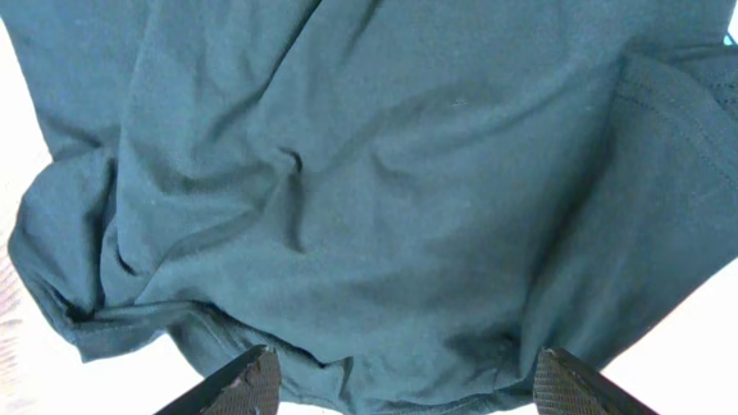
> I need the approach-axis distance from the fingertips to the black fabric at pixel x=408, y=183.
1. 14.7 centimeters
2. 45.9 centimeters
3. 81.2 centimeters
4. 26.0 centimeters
1. 14.7 centimeters
